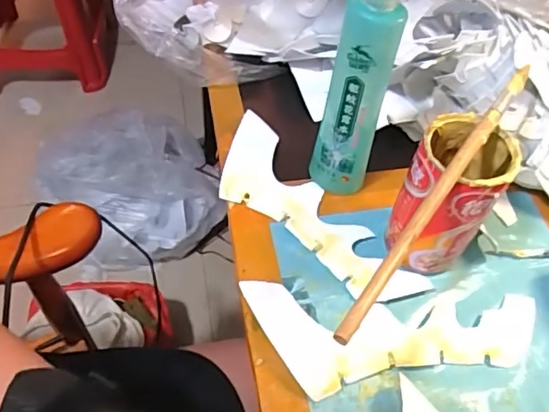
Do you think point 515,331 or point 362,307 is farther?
point 515,331

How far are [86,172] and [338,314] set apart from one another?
36.18 inches

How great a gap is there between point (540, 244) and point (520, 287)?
52 millimetres

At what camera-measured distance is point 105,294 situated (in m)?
1.038

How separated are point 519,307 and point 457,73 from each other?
20.3 cm

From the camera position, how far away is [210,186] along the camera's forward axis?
129.4 centimetres

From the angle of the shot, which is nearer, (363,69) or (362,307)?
(362,307)

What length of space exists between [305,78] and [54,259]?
1.014ft

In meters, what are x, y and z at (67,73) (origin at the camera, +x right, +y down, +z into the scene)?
(-0.566, -0.362, 1.508)

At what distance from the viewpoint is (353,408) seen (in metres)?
0.373

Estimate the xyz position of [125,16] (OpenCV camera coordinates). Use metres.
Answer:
(-0.137, -0.174, 0.504)

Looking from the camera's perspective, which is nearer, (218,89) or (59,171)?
(218,89)

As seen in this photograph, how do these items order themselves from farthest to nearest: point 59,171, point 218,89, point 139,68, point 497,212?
point 139,68, point 59,171, point 218,89, point 497,212

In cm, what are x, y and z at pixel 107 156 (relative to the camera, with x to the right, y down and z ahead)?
(-36.8, -10.9, 120.9)

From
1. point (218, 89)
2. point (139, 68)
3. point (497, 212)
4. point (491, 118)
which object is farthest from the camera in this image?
point (139, 68)

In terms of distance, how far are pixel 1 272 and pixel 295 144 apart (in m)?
0.296

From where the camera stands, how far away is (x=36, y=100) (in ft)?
4.910

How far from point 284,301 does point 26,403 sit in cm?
18.6

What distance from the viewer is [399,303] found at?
1.372ft

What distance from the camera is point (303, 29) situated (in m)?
0.587

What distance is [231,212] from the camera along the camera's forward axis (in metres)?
0.467

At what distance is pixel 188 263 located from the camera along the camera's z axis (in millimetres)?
1308

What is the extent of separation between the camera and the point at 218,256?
4.335ft
